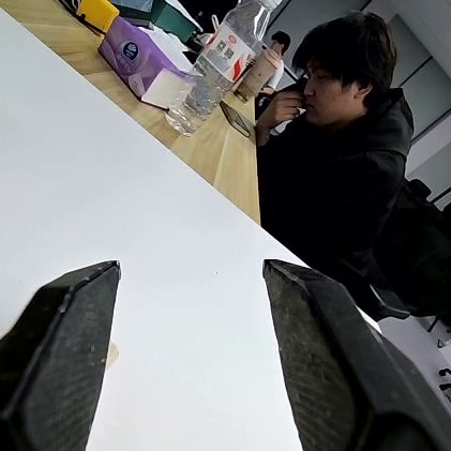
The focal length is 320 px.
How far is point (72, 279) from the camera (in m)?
0.08
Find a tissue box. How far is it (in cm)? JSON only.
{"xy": [145, 69], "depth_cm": 48.8}
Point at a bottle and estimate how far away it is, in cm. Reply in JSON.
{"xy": [230, 49], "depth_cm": 45.2}
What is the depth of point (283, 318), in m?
0.08
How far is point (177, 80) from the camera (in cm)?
51.1
